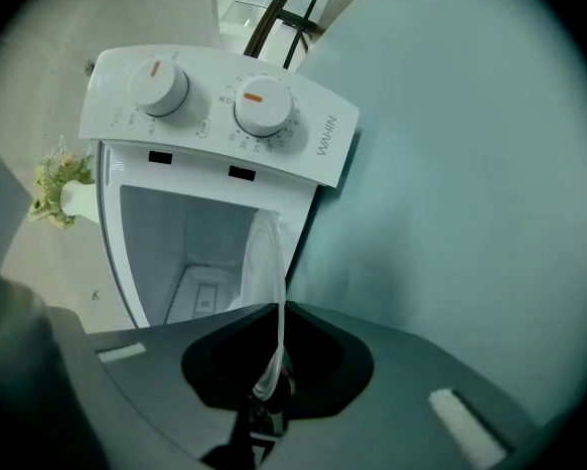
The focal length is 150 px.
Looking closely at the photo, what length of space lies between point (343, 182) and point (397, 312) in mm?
121

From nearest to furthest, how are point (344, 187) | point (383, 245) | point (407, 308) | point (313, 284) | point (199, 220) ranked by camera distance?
point (407, 308), point (383, 245), point (344, 187), point (313, 284), point (199, 220)

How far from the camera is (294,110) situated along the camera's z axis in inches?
3.69

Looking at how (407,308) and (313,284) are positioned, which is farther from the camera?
(313,284)

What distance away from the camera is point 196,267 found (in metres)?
0.405

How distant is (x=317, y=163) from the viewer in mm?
119

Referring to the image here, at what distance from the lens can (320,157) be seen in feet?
0.385

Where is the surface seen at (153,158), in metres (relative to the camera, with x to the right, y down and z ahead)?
(-0.127, -0.069, 0.097)

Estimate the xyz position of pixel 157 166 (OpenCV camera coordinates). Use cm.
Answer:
(-12.4, -6.2, 10.2)

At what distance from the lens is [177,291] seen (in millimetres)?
310

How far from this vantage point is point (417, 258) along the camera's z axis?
0.244 ft

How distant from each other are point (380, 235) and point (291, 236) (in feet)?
0.328

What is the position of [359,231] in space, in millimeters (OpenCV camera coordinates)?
(55, -2, 121)

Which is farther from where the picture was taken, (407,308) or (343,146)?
(343,146)

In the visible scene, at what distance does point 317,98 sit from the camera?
94mm

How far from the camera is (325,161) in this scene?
0.394 ft

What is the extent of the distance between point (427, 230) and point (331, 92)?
0.125 metres

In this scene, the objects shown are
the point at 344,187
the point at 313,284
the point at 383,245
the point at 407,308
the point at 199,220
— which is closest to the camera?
the point at 407,308

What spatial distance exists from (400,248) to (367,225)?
0.111ft

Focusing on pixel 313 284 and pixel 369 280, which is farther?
pixel 313 284

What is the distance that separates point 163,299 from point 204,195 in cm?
29.4

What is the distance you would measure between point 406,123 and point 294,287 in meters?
0.222

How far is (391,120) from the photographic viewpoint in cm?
9.2
